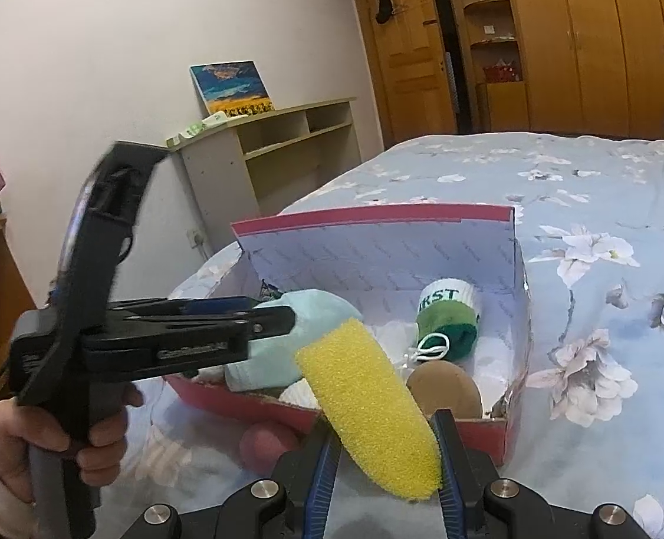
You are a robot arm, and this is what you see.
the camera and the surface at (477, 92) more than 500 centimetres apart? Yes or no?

No

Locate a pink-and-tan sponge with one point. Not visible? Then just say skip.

skip

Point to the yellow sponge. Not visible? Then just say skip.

(369, 403)

